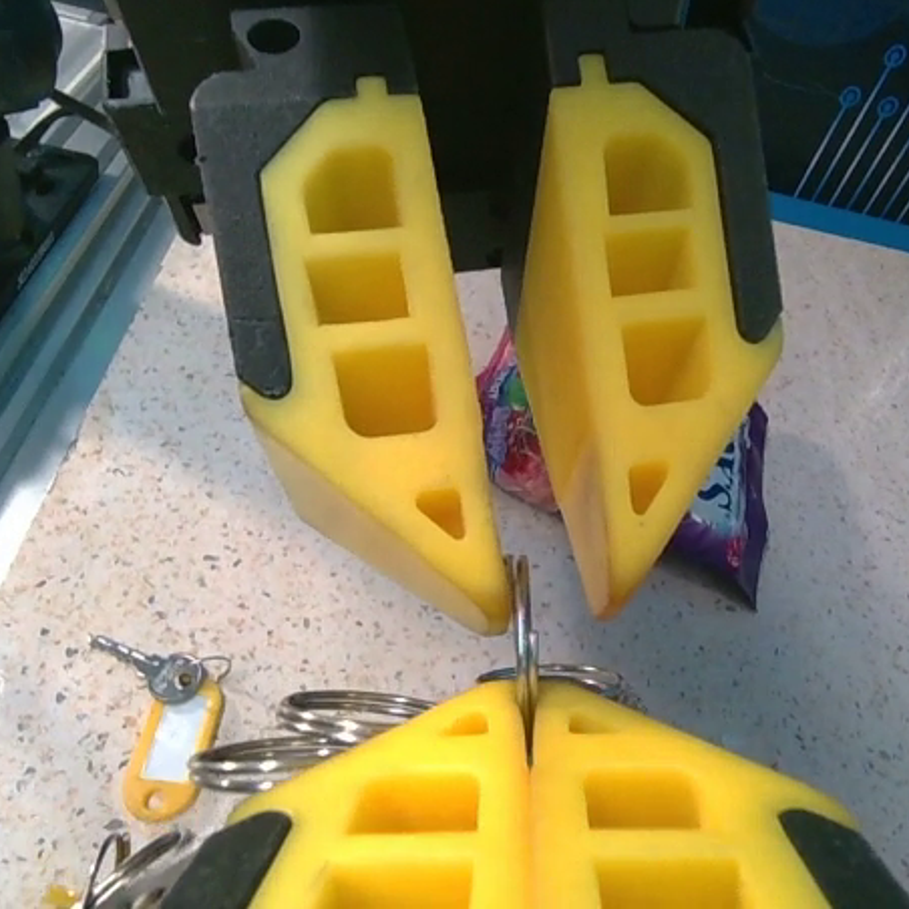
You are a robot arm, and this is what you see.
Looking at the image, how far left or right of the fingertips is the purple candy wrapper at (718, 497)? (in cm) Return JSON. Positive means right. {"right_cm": 9.0}
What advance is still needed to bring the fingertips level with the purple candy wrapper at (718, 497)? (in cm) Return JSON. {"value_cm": 24.9}
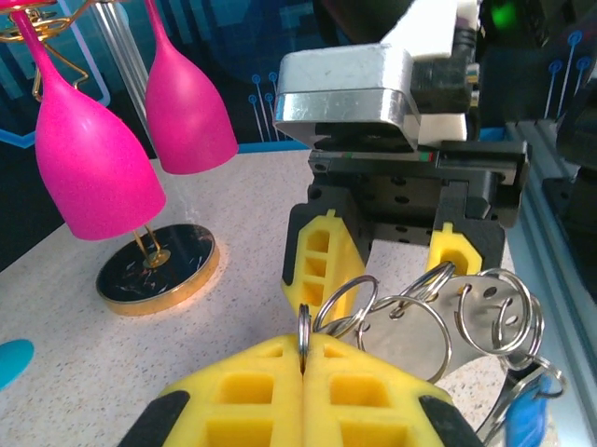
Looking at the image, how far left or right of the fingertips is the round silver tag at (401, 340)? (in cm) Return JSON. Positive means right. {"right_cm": 3.0}
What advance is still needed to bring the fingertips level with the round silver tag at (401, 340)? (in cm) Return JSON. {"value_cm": 1.7}
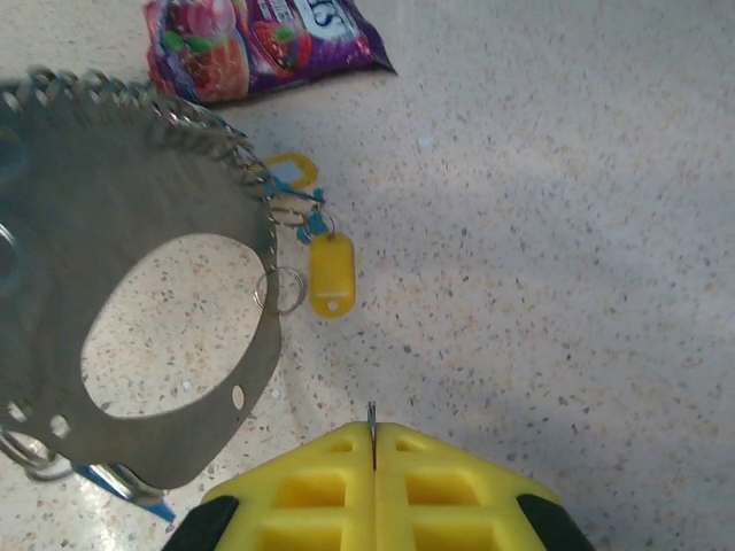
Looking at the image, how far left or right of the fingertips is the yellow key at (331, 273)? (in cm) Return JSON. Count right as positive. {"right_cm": -2.1}
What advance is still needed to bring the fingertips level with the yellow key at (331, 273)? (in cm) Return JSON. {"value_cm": 13.9}
